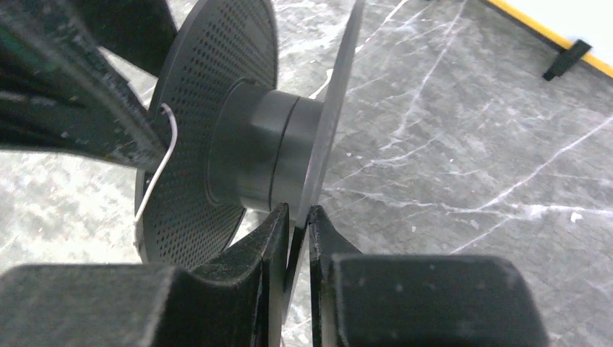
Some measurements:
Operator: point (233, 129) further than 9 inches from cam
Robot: nope
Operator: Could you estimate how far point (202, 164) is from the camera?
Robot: 6 inches
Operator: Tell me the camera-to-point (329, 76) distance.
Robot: 13 inches
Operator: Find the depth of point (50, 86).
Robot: 3 inches
